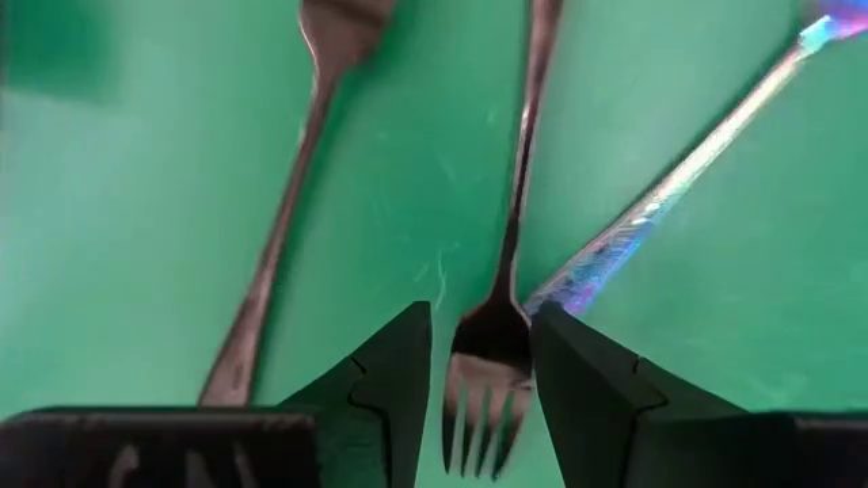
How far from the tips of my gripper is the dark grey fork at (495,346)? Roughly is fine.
Approximately 3 cm.
